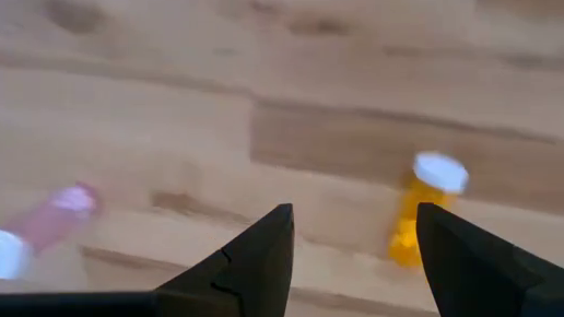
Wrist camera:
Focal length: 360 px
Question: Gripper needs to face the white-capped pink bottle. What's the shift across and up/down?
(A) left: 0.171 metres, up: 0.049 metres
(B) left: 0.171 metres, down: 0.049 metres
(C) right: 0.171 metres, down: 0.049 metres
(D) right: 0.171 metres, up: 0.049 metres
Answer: (B) left: 0.171 metres, down: 0.049 metres

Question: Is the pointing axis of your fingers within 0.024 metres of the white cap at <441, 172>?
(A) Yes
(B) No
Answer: (B) No

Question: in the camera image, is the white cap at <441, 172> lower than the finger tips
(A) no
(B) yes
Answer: (A) no

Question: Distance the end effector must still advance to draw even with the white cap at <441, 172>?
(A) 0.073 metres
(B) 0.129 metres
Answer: (A) 0.073 metres

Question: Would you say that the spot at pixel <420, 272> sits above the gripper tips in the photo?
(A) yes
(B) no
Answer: (B) no

